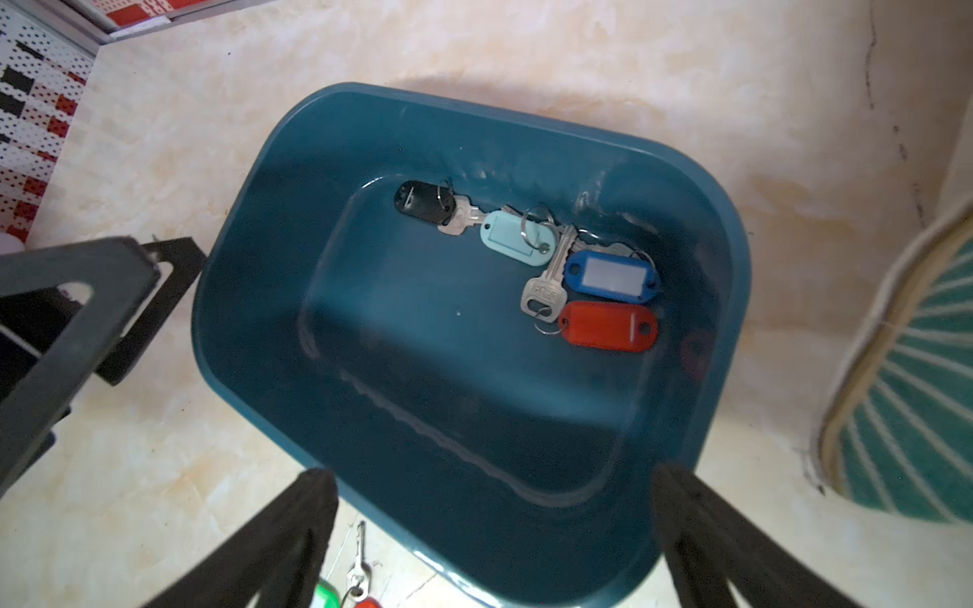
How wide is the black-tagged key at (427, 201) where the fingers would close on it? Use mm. 23mm
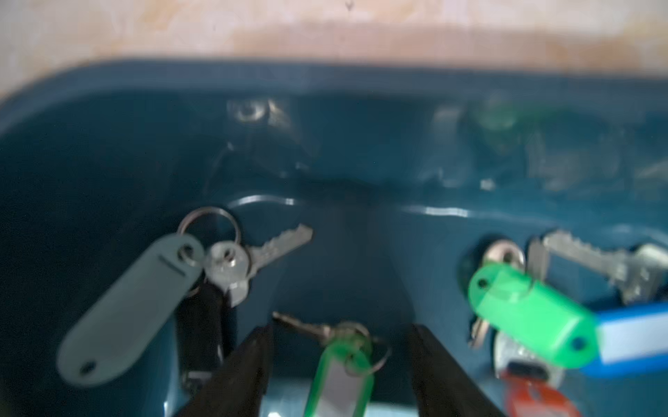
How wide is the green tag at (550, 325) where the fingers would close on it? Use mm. 22mm
